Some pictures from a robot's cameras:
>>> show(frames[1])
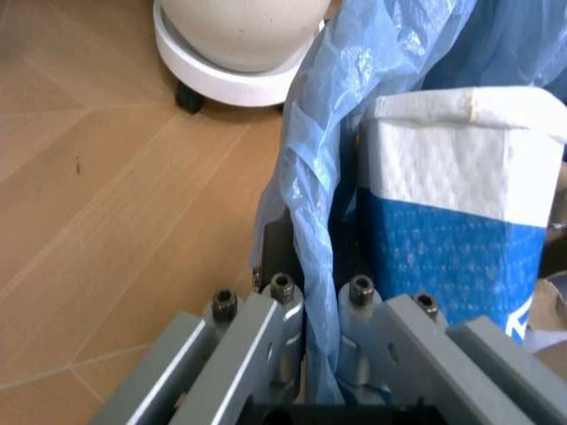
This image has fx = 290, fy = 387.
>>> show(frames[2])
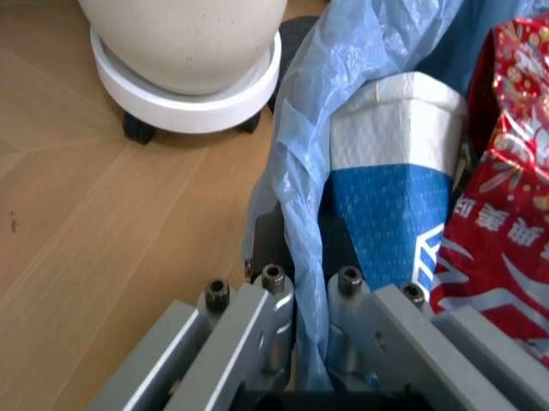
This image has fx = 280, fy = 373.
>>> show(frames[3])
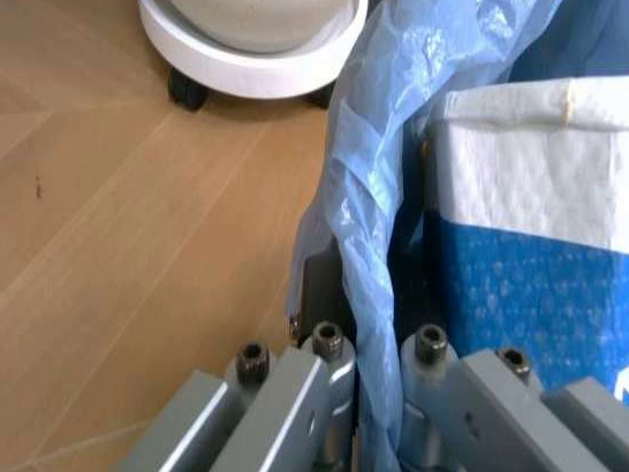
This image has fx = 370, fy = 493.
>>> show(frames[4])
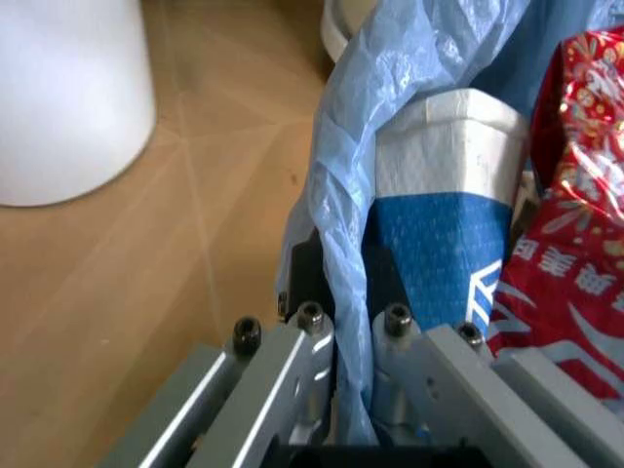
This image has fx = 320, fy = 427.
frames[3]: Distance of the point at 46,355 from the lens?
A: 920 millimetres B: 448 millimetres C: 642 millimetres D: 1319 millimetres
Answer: B
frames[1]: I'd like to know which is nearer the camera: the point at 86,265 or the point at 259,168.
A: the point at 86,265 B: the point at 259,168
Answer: A
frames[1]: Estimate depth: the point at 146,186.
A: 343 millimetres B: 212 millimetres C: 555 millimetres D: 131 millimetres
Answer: C
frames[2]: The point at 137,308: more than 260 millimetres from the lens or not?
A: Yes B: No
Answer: A
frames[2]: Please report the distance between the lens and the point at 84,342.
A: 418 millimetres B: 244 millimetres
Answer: A
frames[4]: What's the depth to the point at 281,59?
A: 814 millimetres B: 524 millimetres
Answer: A
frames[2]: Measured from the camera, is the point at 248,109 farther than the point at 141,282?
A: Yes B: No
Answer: A
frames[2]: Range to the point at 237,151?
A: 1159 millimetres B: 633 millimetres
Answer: B
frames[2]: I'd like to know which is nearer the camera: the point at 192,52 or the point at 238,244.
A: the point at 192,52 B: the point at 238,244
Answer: A
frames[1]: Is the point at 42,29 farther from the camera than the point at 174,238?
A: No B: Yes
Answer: B
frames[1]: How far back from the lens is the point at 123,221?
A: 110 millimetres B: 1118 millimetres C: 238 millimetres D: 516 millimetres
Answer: D
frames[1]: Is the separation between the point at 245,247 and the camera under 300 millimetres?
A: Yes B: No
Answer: B
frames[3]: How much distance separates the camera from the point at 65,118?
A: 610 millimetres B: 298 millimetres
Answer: A
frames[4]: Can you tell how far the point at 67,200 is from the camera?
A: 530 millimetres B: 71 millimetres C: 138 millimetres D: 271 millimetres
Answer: A
